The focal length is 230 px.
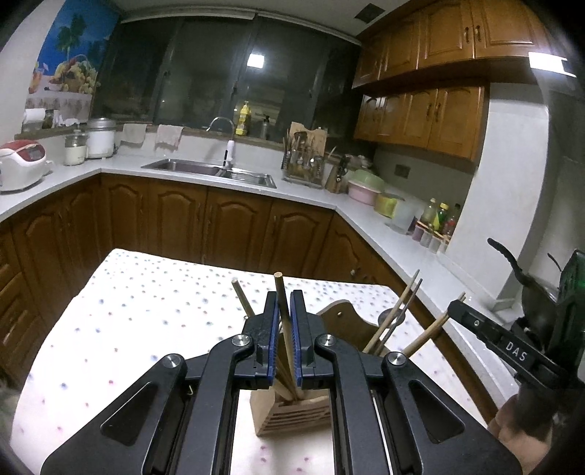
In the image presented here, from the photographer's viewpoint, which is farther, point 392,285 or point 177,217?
point 177,217

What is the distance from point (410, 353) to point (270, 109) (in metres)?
1.844

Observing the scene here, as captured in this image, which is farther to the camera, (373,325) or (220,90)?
(220,90)

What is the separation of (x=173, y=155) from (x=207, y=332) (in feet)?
5.100

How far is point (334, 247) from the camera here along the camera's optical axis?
1.207 meters

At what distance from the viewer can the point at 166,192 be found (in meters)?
1.093

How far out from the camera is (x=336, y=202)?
1331 mm

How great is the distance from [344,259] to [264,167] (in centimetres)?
94.5

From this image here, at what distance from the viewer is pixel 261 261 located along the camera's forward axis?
4.427 ft

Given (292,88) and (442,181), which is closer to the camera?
(442,181)

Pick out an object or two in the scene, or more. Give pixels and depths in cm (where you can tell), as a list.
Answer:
- dotted tablecloth [146,311]: 33.7 cm
- sink [212,169]
- wooden chopstick [279,283]
- slatted wooden utensil holder [288,417]: 17.9 cm
- pale L-shaped counter [307,193]
- pan handle [508,255]

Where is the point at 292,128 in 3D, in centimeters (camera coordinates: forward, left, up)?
(147.7, -8.1, 79.6)

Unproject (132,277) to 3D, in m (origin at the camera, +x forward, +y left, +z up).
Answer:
(0.399, 0.316, -0.079)

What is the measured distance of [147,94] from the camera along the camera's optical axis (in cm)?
137.3

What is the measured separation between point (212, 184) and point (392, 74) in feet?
4.096

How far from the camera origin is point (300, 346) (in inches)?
2.91

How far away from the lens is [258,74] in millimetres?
1472

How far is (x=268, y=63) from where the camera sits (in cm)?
143.9
